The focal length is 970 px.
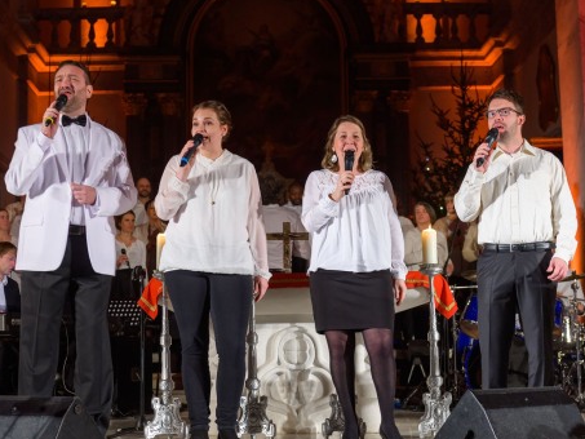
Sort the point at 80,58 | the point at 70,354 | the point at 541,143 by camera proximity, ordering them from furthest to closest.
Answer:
the point at 80,58, the point at 541,143, the point at 70,354

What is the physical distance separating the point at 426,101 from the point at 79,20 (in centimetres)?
626

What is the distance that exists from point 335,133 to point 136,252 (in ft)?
15.5

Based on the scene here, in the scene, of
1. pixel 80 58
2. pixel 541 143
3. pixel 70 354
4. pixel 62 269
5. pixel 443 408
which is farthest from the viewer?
pixel 80 58

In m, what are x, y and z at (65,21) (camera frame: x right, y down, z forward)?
(-4.10, -3.58, 17.35)

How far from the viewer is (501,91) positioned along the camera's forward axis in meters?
4.71

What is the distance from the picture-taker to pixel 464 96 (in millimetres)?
14597

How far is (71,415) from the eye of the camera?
142 inches

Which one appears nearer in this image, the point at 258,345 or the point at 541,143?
the point at 258,345

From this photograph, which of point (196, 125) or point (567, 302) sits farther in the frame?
point (567, 302)

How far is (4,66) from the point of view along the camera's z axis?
14872 millimetres

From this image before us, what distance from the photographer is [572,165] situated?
10825 mm

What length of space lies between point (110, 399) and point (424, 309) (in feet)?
18.8

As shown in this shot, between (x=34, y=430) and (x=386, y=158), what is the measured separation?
13075mm

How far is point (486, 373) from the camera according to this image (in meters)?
4.48

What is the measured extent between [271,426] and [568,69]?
7.02 m

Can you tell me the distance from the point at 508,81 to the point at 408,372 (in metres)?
7.85

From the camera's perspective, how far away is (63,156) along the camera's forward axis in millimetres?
4436

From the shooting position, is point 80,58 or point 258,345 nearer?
point 258,345

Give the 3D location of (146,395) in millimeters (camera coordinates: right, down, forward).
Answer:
(-1199, 1449, 7899)

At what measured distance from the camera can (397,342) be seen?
9.54 metres

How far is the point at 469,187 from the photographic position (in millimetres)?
4523

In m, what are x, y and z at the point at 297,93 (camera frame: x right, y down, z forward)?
(0.09, -2.22, 17.08)
